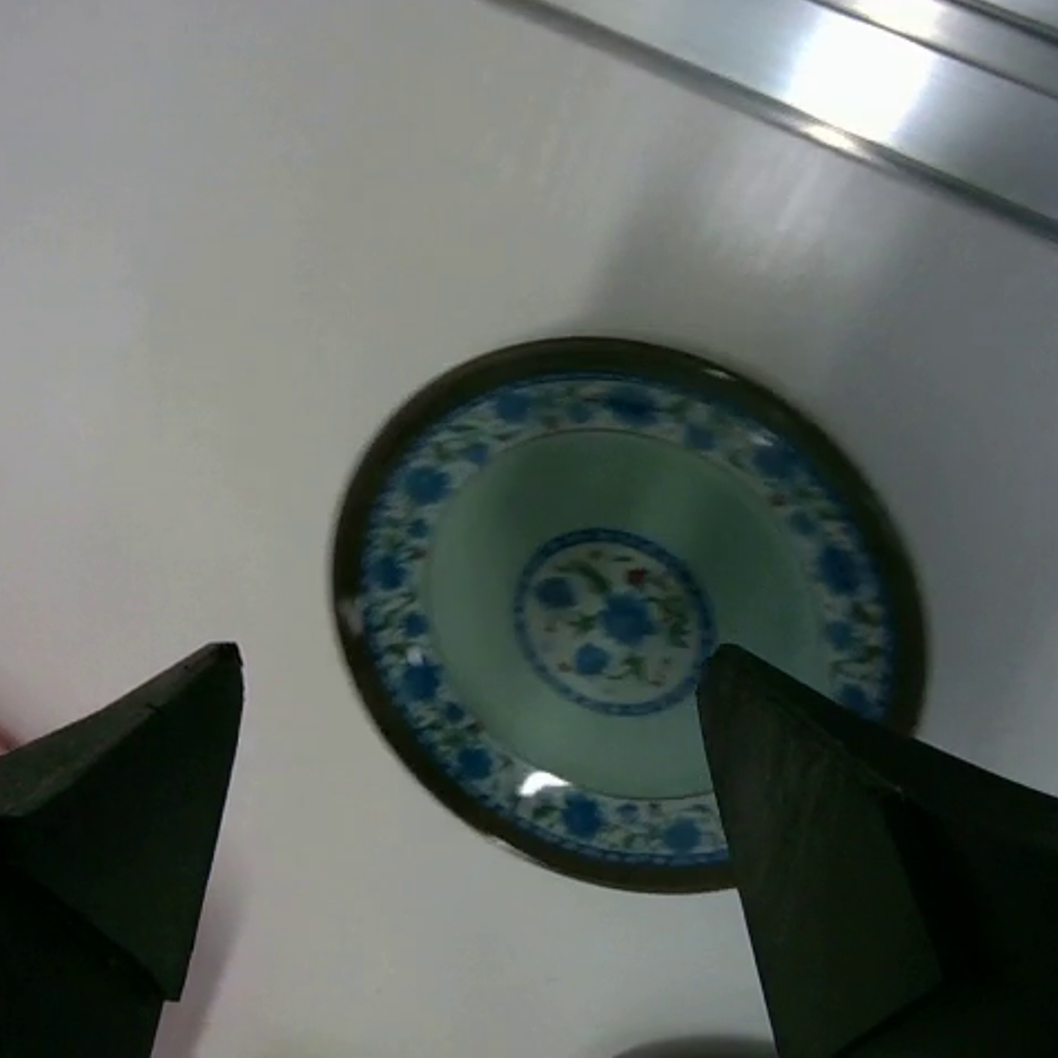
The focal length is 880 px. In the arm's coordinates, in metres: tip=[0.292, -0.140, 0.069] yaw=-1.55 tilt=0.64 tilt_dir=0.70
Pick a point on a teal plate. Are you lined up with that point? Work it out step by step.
Teal plate: at (627, 613)
Where the gripper would land if it went straight down: (616, 507)
Error right in the picture ≈ 0.004 m
Error up in the picture ≈ -0.029 m
Picture right, in the arm's axes = (cos(yaw), sin(yaw)) = (cos(-1.55), sin(-1.55)) = (0.021, -1.000)
Picture up, in the arm's axes = (-sin(yaw), cos(yaw)) = (1.000, 0.021)
Move = error right · picture right + error up · picture up = 0.004 · (0.021, -1.000) + (-0.029) · (1.000, 0.021) = (-0.029, -0.005) m
New position = tip + move = (0.292, -0.140) + (-0.029, -0.005) = (0.263, -0.145) m
Distance to move = √((-0.029)² + (-0.005)²) = 0.029 m
Lined up (within 0.02 m)? 0.029 ≥ 0.02, so no
